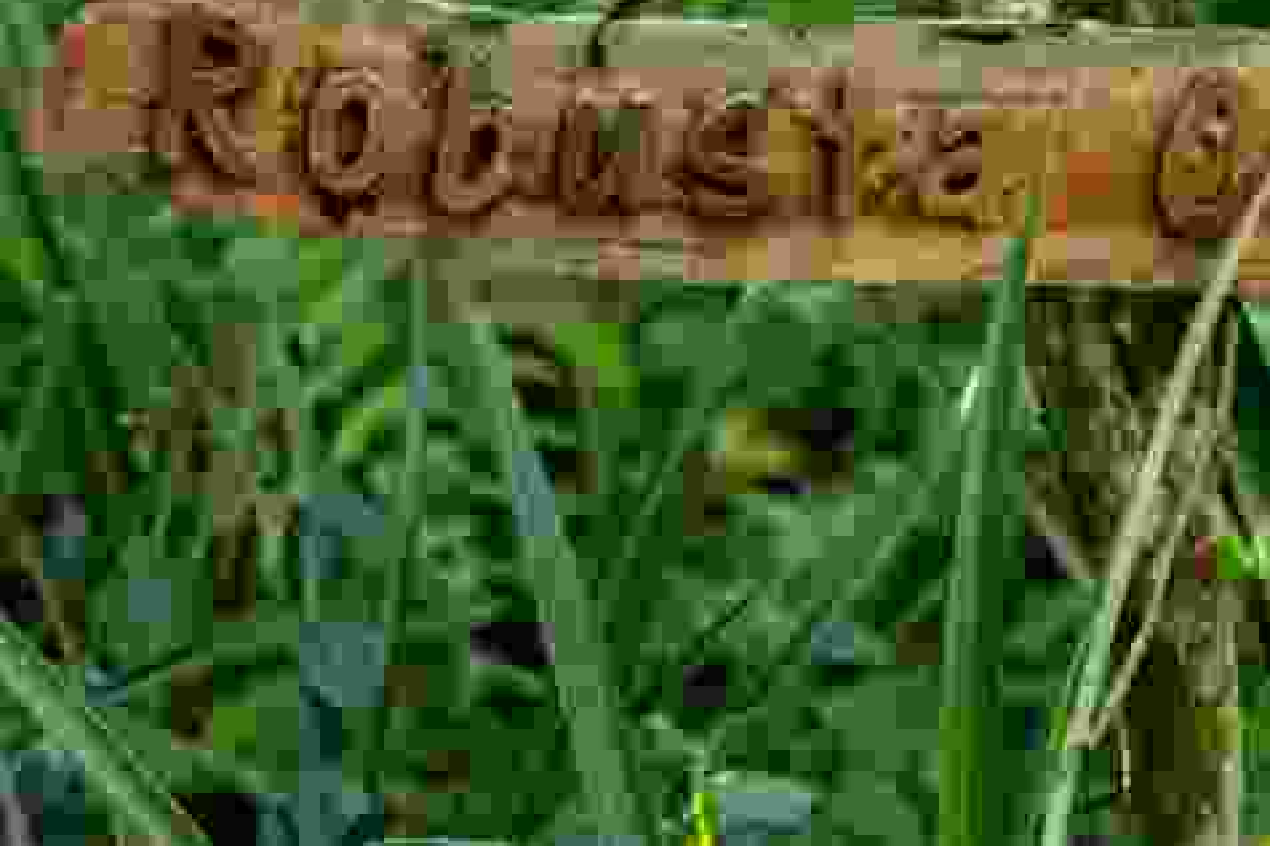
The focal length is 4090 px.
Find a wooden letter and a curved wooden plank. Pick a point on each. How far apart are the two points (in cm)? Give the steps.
Wooden letter: at (209, 92), depth ≈ 128.1 cm
Curved wooden plank: at (1015, 118), depth ≈ 130.0 cm
Gap in the image plane ≈ 25.3 cm
Depth gap = 130.0 − 128.1 = 1.9 cm
Straight-line distance = √(gap in the image plane² + depth gap²) = √(25.3² + 1.9²) = 25.4 cm
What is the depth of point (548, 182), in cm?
129.7
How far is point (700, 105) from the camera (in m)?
1.298
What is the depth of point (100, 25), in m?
1.280
